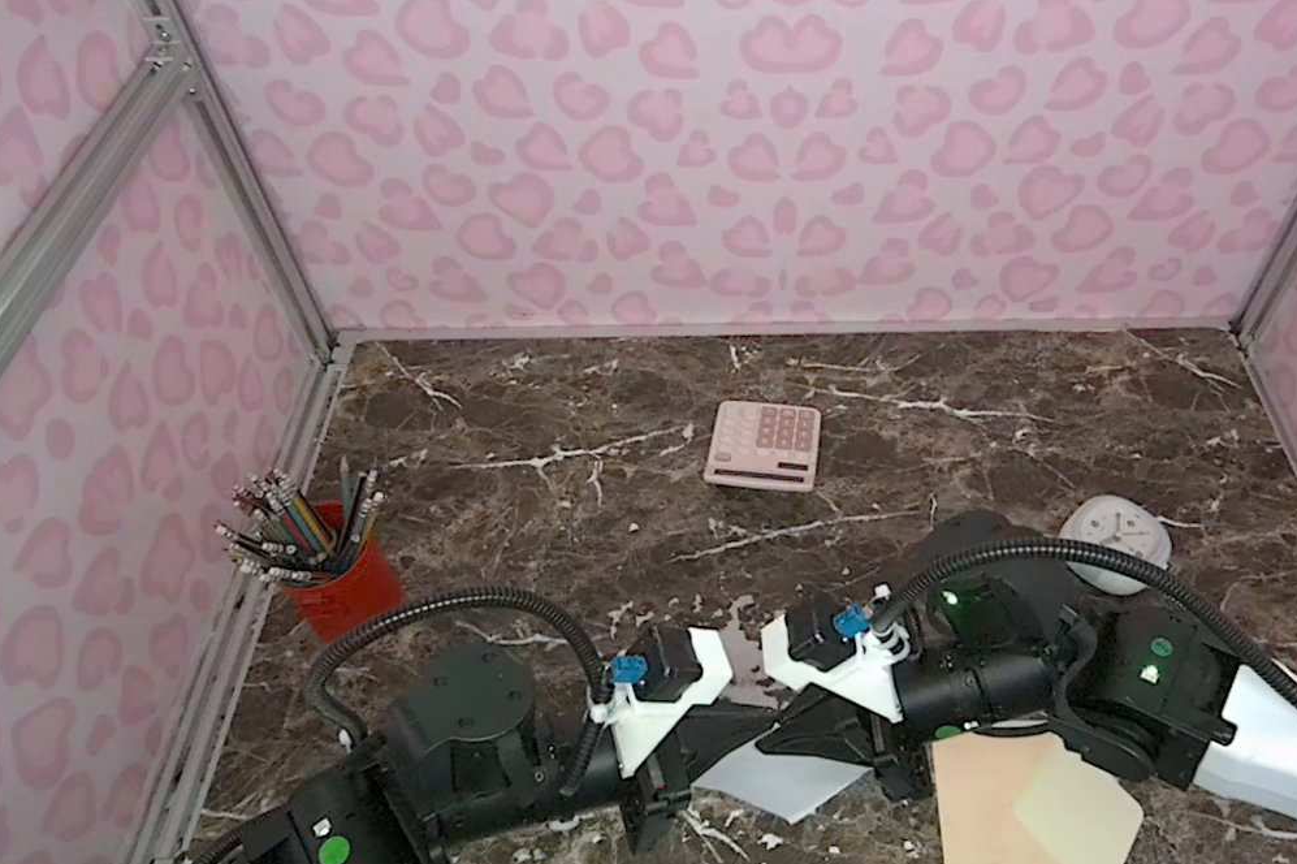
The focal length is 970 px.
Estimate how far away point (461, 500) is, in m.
1.078
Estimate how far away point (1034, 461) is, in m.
1.101
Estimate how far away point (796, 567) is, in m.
1.016
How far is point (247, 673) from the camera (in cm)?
94.7
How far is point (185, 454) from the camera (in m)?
0.999
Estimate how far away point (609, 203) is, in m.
1.126
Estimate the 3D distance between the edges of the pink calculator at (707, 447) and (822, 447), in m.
0.130
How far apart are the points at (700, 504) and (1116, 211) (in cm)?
59.4
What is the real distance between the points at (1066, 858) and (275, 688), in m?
0.741
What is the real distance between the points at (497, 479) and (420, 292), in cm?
29.0
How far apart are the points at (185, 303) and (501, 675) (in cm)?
71.7
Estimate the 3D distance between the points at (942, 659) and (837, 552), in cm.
45.0
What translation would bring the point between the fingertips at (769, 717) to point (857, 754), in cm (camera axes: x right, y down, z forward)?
5.6, 2.3, 0.1
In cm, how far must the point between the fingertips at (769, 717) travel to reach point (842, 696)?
7.8
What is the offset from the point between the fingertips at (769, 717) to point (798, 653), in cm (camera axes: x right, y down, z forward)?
1.3, -6.0, -8.0
